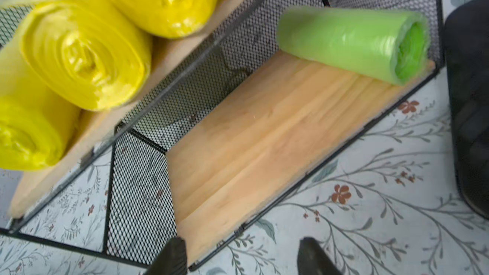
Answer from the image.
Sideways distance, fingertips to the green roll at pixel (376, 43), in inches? right by 4.0 in
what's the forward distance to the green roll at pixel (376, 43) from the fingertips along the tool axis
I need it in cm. 13.0 cm
